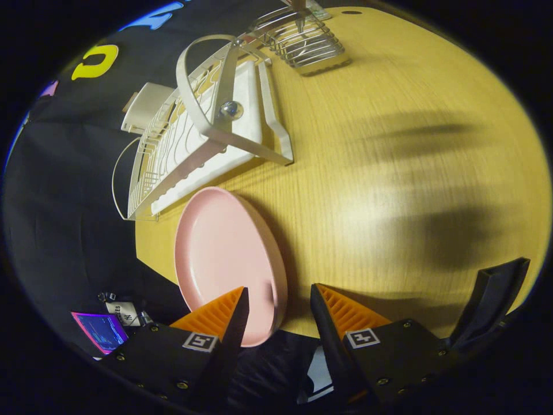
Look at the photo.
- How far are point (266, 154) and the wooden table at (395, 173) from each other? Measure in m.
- 0.097 m
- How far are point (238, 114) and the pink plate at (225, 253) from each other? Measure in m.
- 0.166 m
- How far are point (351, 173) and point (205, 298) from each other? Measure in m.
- 0.257 m
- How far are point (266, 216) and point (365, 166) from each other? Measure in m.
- 0.103 m
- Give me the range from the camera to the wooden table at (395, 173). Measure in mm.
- 111 mm
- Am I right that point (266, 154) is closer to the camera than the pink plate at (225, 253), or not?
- yep
